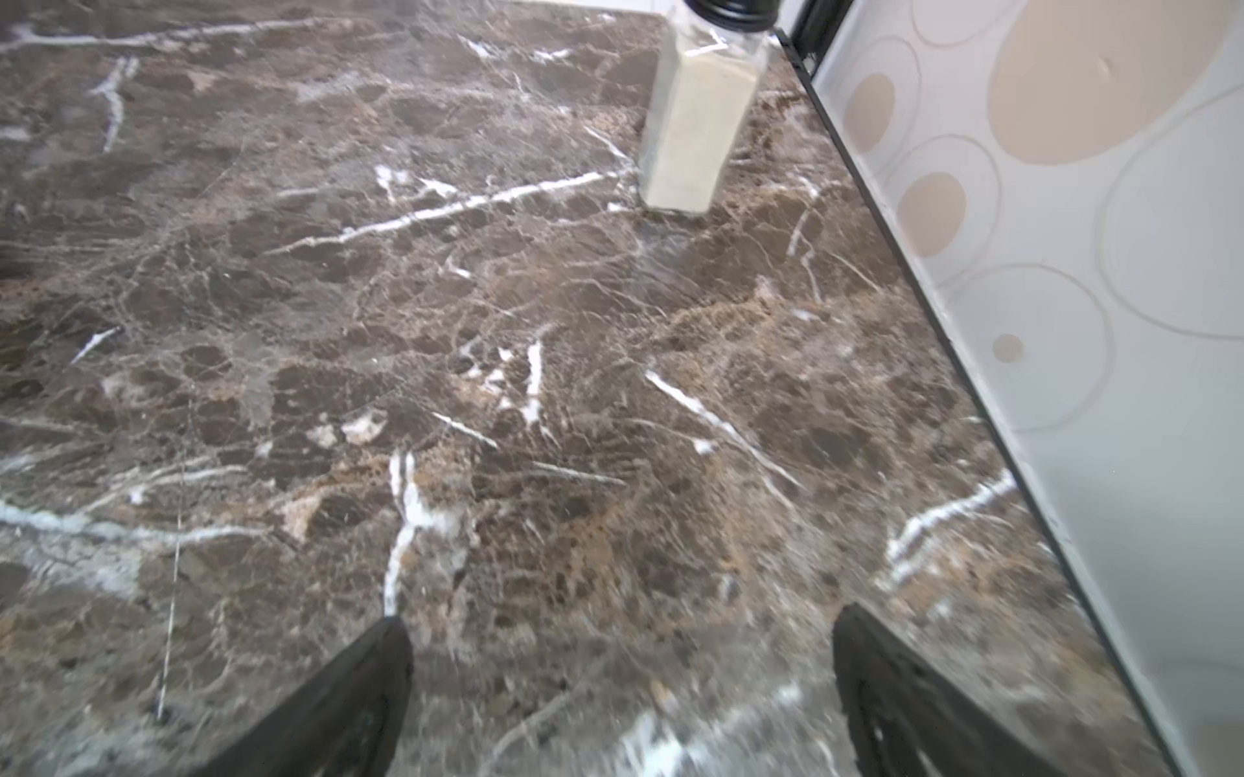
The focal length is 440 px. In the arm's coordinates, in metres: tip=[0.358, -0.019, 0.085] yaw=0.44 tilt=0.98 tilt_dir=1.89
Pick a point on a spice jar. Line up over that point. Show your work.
Spice jar: pixel (696, 127)
Going straight down, the gripper lands at: (587, 637)
Offset right in the picture ≈ 0.038 m
Offset up in the picture ≈ 0.202 m
Picture right, in the arm's axes = (cos(yaw), sin(yaw)) = (cos(0.44), sin(0.44)) = (0.905, 0.426)
Picture up, in the arm's axes = (-sin(yaw), cos(yaw)) = (-0.426, 0.905)
Move = offset right × picture right + offset up × picture up = 0.038 × (0.905, 0.426) + 0.202 × (-0.426, 0.905) = (-0.052, 0.199) m
Target = tip + move = (0.358, -0.019) + (-0.052, 0.199) = (0.306, 0.180) m
Length of the move = √((-0.052)² + 0.199²) = 0.206 m
Lined up before moving (within 0.02 m)? 0.206 ≥ 0.02, so no
